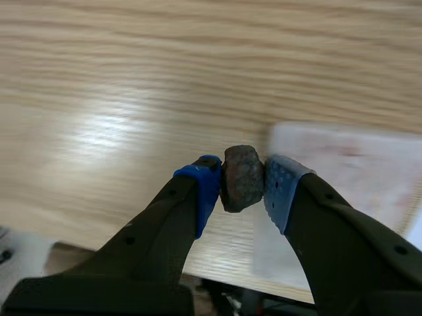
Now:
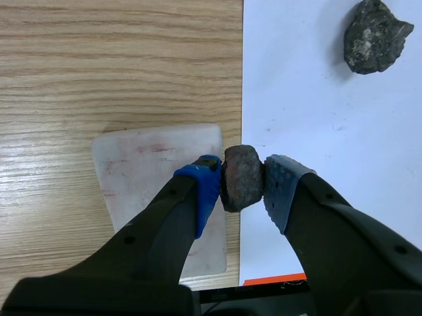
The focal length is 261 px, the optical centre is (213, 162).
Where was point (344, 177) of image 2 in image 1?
out of view
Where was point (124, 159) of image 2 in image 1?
[303, 157]
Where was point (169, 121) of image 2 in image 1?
[364, 123]
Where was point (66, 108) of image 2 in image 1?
[253, 86]
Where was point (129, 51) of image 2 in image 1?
[355, 32]
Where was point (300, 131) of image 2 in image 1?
out of view
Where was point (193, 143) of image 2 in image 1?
[395, 157]
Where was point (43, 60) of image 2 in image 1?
[250, 29]
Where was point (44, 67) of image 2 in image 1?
[248, 37]
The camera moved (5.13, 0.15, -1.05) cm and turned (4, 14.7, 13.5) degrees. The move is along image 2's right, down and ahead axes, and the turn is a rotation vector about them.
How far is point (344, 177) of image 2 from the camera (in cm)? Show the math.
In image 1: out of view, so can't triangulate
Estimated depth ≈ 15.8 cm
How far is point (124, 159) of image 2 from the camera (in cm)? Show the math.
In image 1: (303, 157)
Lens distortion: small
Corrected for the turn = (303, 157) rotated by (-4, -14.7, -13.5) degrees = (232, 163)
Parallax in x = 232 - 124 = 108 px
Pixels from centre = 232 - 213 = 19 px
Depth = (focal length × move right - pixels from centre × move ahead) / parallax = (261 × 5.13 - 19 × (-1.05)) / 108 = (1338.93 - (-19.95)) / 108 = 1358.88 / 108 = 12.6 cm
